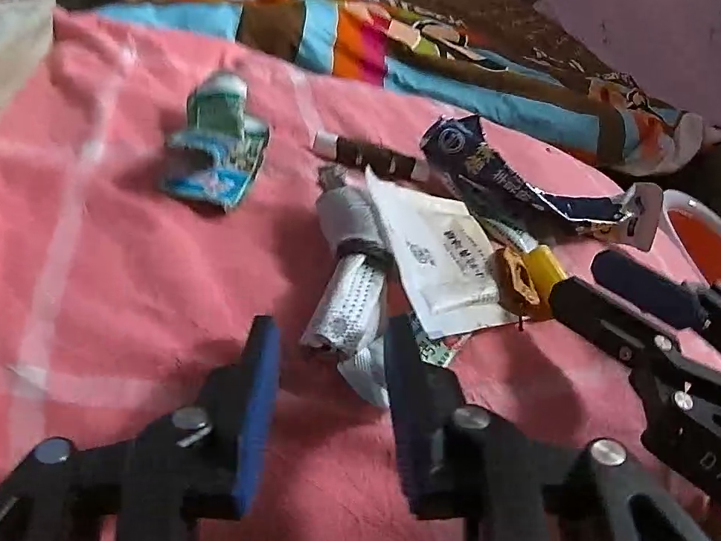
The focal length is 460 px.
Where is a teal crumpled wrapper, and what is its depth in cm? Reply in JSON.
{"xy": [217, 155], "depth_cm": 15.4}
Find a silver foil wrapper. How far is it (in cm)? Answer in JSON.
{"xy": [351, 296], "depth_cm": 12.8}
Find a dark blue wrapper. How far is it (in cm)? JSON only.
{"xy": [515, 192], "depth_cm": 19.8}
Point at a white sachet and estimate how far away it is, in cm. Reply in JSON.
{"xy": [440, 259], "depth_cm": 16.0}
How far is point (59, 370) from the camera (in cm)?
10.1
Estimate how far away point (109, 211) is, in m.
0.146
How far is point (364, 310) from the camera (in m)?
0.128
